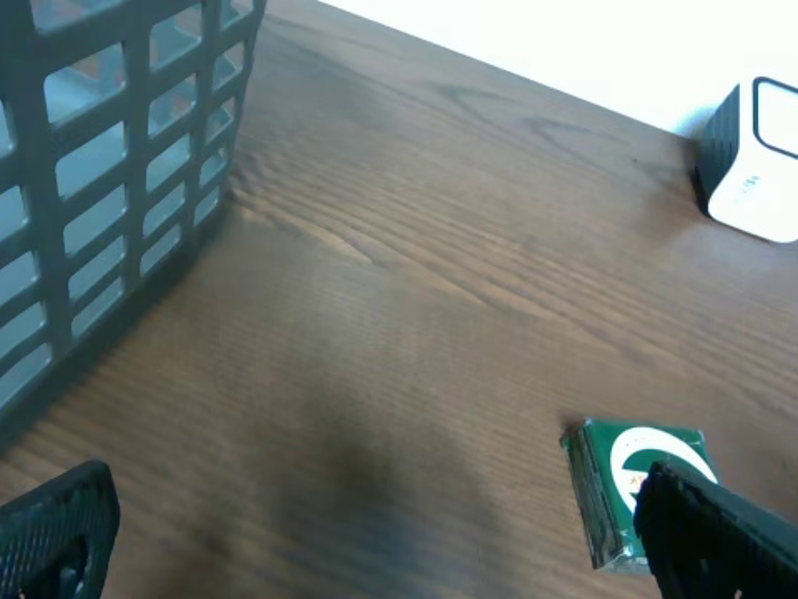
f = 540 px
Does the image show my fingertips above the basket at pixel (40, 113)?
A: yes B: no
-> B
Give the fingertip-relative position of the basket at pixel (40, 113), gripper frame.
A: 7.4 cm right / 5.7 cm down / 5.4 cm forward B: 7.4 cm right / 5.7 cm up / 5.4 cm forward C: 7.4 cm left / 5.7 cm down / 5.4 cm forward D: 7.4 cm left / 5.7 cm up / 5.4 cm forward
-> D
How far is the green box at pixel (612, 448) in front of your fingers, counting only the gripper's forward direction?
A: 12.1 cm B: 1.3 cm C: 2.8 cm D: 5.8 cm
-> A
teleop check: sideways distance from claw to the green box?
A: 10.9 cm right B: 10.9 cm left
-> A
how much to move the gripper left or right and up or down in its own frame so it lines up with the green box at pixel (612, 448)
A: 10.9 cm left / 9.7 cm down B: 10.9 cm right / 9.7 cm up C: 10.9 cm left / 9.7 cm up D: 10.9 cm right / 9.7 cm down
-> D
